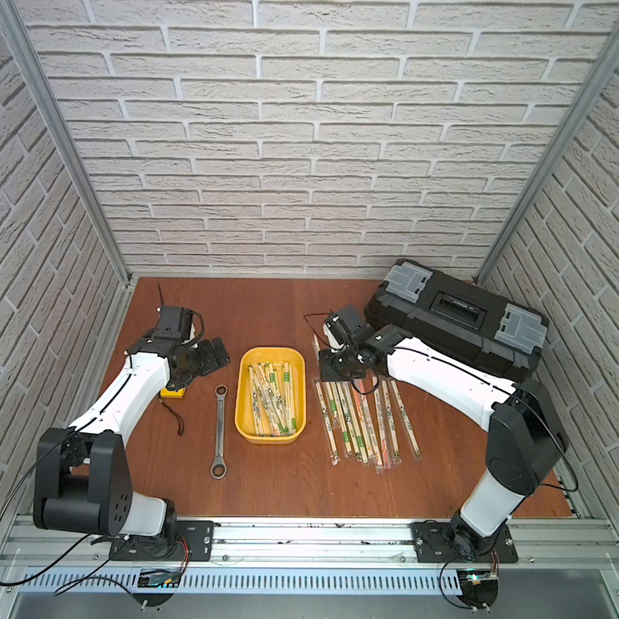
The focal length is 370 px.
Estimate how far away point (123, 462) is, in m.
0.452
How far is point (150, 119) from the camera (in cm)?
88.5
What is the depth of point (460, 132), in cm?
90.6
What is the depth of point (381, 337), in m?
0.639
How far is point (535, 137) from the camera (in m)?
0.919
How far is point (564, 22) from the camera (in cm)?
73.6
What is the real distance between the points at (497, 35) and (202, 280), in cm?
95.7
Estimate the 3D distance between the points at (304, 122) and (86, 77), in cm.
48.9
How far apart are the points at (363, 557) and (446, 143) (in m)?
0.965
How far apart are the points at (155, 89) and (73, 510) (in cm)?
83.1
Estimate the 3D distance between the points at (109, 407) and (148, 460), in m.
0.441
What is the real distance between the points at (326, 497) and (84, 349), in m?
0.748
